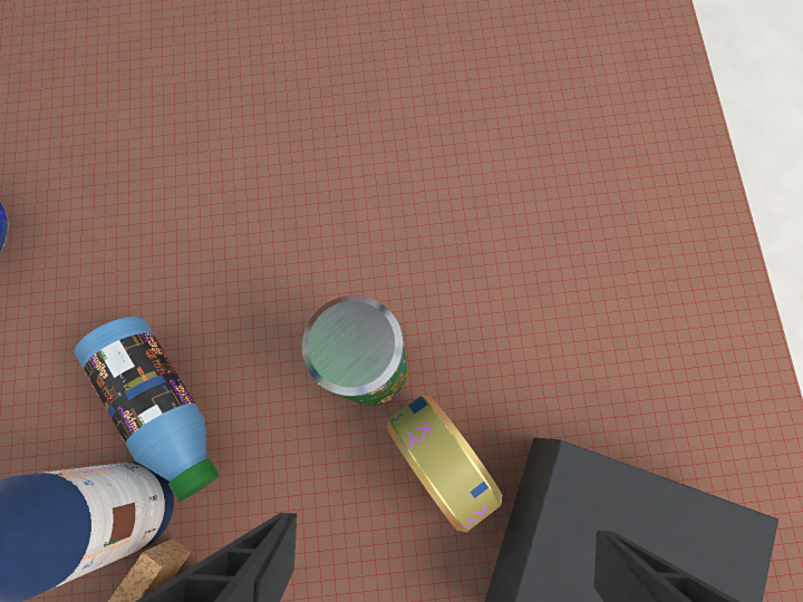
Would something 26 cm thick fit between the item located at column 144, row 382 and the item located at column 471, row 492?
No
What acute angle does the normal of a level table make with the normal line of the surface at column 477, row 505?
Approx. 46°
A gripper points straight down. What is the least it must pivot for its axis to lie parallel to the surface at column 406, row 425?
Approx. 40°
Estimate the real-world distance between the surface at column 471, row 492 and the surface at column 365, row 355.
Approx. 11 cm
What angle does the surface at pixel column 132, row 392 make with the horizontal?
Approx. 6°
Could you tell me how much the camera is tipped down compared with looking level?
Approx. 77°
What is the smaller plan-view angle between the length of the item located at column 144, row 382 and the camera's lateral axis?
Approx. 55°
